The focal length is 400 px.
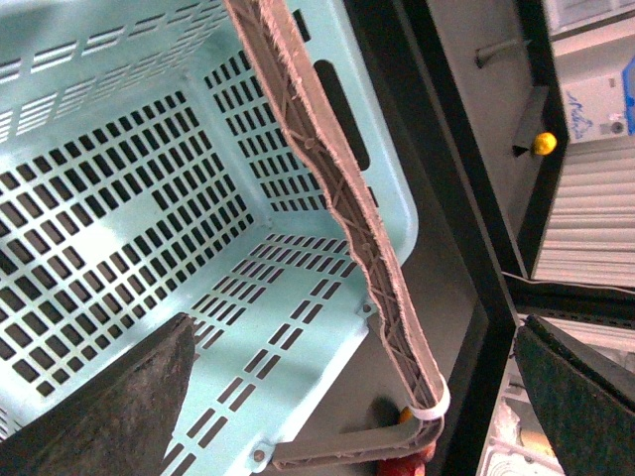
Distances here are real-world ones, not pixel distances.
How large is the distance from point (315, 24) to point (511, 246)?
834 mm

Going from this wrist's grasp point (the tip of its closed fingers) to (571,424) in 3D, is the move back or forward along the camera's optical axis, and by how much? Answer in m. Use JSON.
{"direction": "back", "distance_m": 0.020}

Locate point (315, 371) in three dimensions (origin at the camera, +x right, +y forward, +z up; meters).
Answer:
(-0.001, 0.285, -0.092)

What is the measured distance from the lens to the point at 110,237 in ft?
1.22

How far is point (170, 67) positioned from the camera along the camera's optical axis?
1.260 feet

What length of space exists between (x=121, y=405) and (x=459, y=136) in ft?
2.80

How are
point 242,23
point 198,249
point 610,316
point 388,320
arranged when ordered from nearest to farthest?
point 242,23
point 388,320
point 198,249
point 610,316

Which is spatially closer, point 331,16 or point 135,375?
point 135,375

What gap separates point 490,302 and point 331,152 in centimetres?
96.8

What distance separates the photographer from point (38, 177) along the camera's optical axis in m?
0.33

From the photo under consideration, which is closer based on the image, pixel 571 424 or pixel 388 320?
pixel 571 424

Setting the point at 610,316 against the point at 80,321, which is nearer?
the point at 80,321

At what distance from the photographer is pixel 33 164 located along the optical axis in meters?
0.33

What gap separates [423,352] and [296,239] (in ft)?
0.99

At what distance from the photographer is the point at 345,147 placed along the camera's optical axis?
5.20 inches

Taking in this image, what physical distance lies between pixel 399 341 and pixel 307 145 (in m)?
0.09

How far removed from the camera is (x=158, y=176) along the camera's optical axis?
40.3 centimetres

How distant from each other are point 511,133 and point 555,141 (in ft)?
0.86

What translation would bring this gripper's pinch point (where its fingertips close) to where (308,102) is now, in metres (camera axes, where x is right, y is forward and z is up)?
(-0.012, 0.021, 0.065)

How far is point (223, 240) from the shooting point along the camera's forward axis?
46.0 cm

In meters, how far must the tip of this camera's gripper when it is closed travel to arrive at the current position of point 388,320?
0.07

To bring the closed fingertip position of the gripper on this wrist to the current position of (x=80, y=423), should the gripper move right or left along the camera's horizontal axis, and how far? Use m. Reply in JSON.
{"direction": "left", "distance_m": 0.047}

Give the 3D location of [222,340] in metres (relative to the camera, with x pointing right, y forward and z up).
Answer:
(-0.084, 0.352, -0.087)

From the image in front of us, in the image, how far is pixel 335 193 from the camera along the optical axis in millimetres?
138

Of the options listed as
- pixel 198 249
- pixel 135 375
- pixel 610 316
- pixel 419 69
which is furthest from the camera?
pixel 610 316

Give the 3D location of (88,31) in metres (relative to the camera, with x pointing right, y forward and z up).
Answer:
(-0.126, 0.216, 0.117)

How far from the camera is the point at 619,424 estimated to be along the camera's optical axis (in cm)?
7.0
